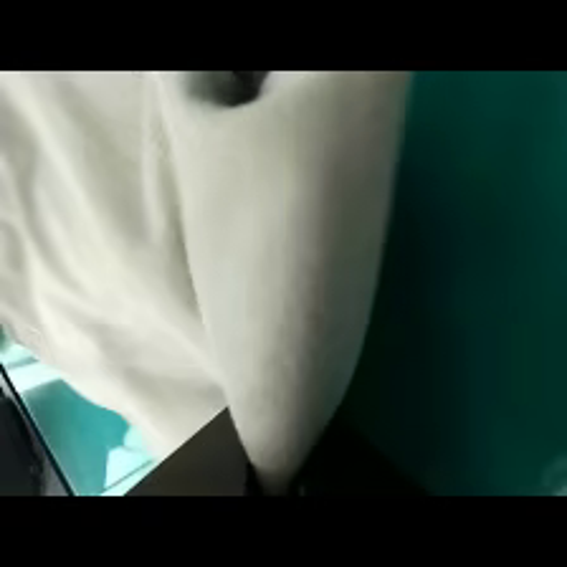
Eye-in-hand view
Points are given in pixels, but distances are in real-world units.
direct distance pixel (211, 451)–pixel (201, 461) - 0.6 cm.
pixel (211, 451) distance to camera - 12.3 cm.
depth reading for pixel (201, 461) - 11.7 cm.
